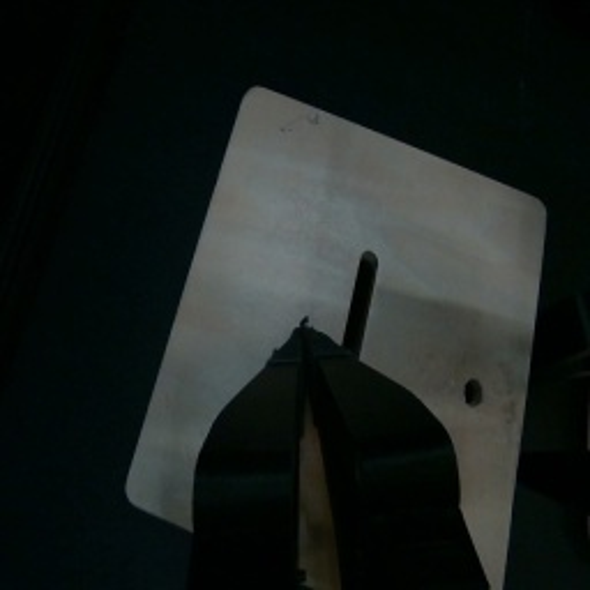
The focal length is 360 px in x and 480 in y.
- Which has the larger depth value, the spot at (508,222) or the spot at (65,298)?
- The spot at (65,298)
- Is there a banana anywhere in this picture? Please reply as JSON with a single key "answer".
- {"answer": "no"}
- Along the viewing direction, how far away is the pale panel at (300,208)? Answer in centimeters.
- 16 centimetres
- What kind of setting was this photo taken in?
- It is a very dimly lit setting with a dark, nearly black background.
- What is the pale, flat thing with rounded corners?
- It looks like a flat panel or plate with a narrow slot and a small hole cut in it.
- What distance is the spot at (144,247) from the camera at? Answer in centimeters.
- 23 centimetres
